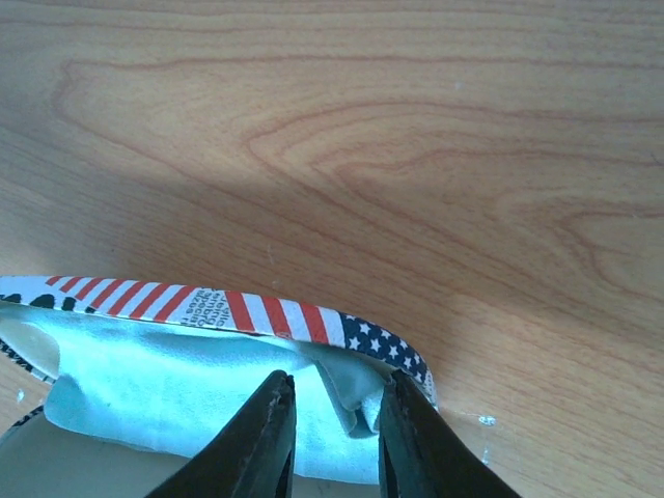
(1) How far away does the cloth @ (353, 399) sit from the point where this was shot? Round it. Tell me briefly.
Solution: The camera is separated from the cloth @ (353, 399) by 0.11 m.
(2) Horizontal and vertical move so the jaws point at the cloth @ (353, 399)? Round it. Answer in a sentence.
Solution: The planar move that aligns the end effector with the cloth @ (353, 399) is 0.00 m to the right and 0.01 m down.
